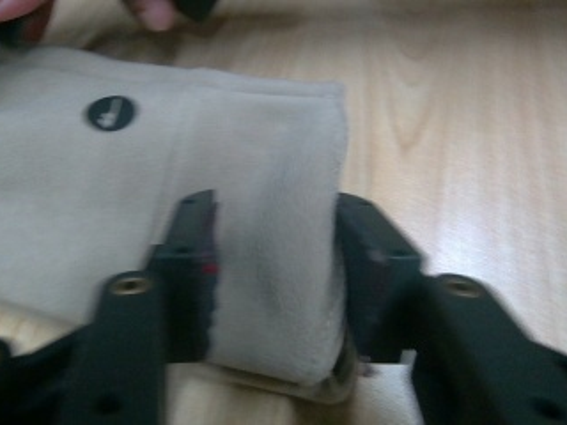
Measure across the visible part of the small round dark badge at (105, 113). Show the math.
Physical size ≈ 1.7 cm
Edge pixels: (87, 113), (135, 113)
Apparent size = 135 − 87 = 48 px
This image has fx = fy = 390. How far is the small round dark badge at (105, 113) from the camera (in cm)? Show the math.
Distance = focal length × physical size / apparent size = 390 × 1.7 / 48 = 13.8 cm
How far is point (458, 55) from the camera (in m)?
0.150
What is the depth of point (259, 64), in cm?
16.1
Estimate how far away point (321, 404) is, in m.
0.083
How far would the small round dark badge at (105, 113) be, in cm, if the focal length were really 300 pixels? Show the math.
Distance = focal length × physical size / apparent size = 300 × 1.7 / 48 = 10.6 cm
